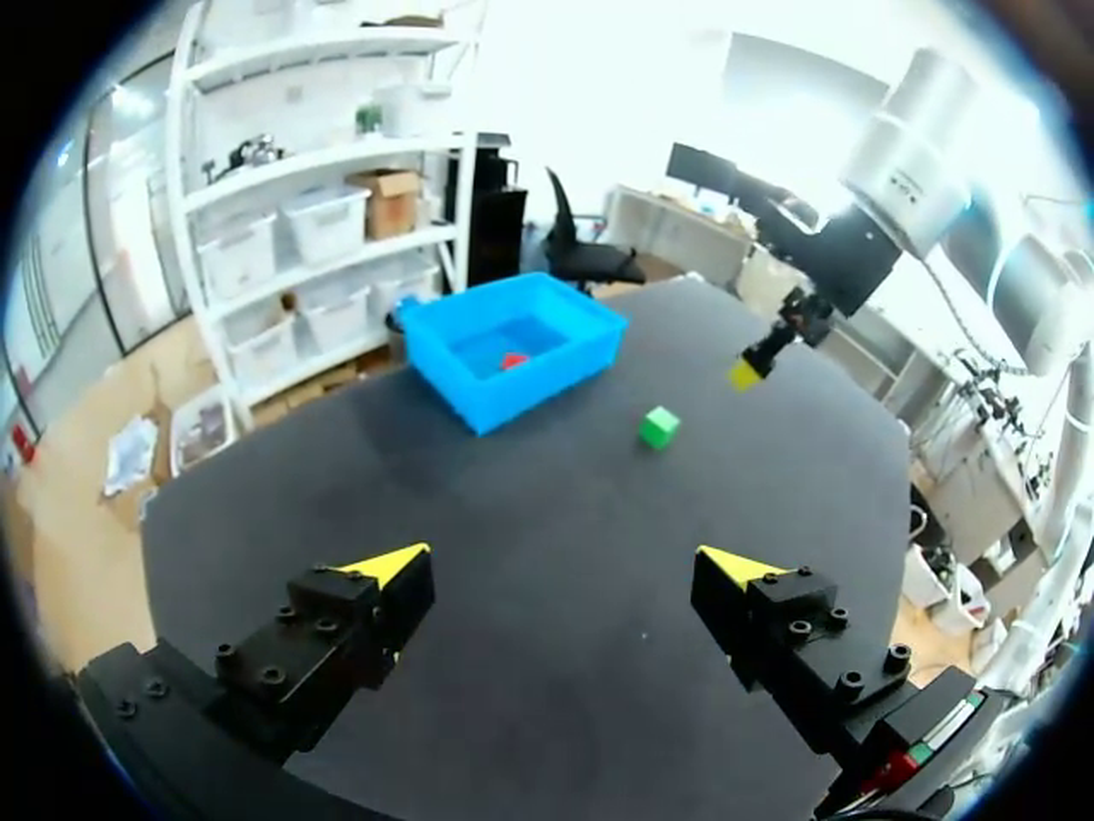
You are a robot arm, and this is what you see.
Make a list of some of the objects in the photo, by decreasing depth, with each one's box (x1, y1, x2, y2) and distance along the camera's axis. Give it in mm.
- white desk: [602, 185, 752, 287], 2859 mm
- black computer monitor: [667, 144, 737, 197], 2374 mm
- black office chair: [545, 169, 646, 292], 1526 mm
- white metal shelf: [209, 226, 456, 322], 1272 mm
- cardboard box: [284, 380, 325, 409], 1232 mm
- white metal shelf: [243, 323, 388, 407], 1190 mm
- clear plastic storage box: [297, 277, 373, 351], 1179 mm
- cardboard box: [251, 397, 291, 428], 1147 mm
- cardboard box: [347, 169, 421, 239], 1064 mm
- clear plastic storage box: [282, 186, 371, 265], 889 mm
- white metal shelf: [183, 133, 467, 214], 838 mm
- blue plastic bin: [398, 274, 627, 434], 463 mm
- green cube: [639, 407, 680, 450], 378 mm

